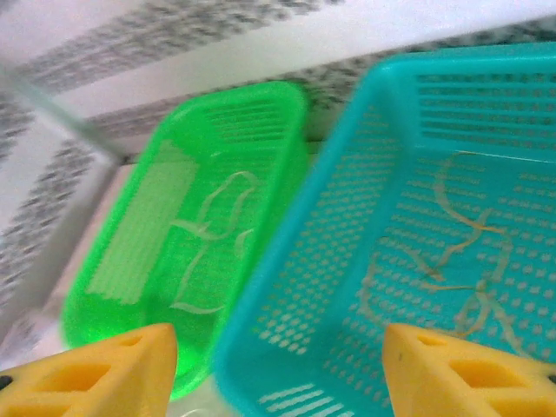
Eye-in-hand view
Q1. So is the teal basket at <420, 223> left of the fingers, or right of them?
A1. right

Q2. Is the teal basket at <420, 223> still farther away than 0.2 metres along the line the tool tip is pointing?
A2. yes

